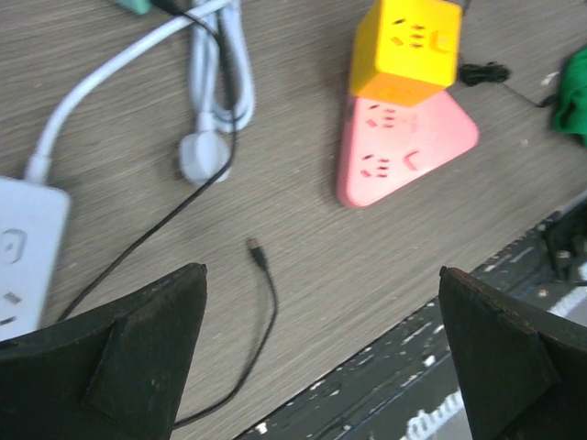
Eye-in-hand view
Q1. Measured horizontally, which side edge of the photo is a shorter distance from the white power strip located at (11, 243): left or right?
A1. left

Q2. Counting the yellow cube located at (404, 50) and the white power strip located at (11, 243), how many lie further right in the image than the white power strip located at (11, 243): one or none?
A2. one

